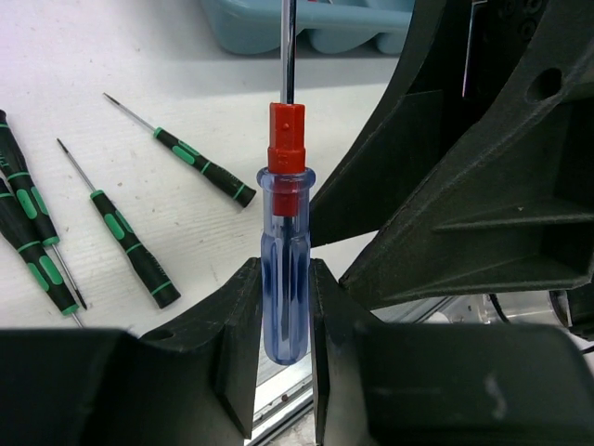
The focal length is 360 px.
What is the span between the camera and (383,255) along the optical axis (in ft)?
0.349

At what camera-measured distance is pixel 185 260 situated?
28.4 centimetres

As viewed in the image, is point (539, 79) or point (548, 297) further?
point (548, 297)

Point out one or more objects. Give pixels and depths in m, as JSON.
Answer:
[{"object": "blue-handled screwdriver", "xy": [285, 233], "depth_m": 0.126}]

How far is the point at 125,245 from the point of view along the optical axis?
25.7 cm

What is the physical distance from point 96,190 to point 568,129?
11.04 inches

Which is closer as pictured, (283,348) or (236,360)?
(236,360)

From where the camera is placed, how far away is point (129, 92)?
0.304 m

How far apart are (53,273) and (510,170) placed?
0.253m

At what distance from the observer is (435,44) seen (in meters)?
0.136

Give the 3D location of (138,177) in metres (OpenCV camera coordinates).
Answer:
(-0.127, -0.040, 0.286)

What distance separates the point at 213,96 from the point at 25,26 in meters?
0.149

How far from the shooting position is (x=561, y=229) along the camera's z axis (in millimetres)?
119

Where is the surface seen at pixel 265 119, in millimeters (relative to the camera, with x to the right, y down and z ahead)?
(-34, -112, 373)

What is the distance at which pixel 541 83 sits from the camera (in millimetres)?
96

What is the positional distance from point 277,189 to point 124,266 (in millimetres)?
187

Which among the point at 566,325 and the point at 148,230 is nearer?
the point at 148,230

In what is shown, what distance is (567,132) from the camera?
0.353 feet
